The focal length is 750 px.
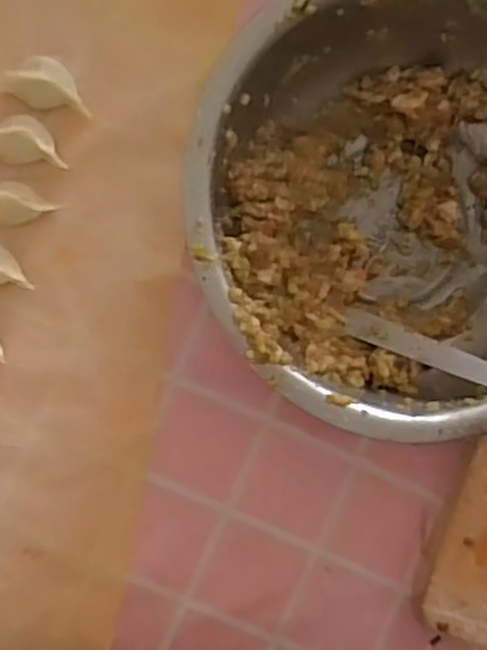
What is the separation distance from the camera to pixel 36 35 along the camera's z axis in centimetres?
51.8

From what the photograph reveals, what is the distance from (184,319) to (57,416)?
106 millimetres

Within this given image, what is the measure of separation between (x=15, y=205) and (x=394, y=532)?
1.141 feet

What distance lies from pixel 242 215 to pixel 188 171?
0.060 meters

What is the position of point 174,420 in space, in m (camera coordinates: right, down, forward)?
(-0.046, 0.066, 0.510)

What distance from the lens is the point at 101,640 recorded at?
50.5 centimetres

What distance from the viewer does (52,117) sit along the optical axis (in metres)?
0.510

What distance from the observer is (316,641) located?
1.824 ft

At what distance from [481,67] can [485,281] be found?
5.58 inches

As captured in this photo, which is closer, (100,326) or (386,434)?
(386,434)

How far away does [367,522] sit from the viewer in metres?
0.565

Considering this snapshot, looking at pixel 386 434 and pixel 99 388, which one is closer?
pixel 386 434

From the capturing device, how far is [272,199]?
0.494m

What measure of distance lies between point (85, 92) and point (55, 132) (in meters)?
0.033

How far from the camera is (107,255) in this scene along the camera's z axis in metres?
0.510

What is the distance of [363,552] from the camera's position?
573 millimetres

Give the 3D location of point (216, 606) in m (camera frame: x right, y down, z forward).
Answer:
(-0.019, 0.200, 0.514)

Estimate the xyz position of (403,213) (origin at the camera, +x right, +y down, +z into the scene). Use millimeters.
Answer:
(111, -75, 526)

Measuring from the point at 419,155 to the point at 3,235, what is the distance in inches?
11.27

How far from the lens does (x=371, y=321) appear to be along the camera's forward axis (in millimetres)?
506
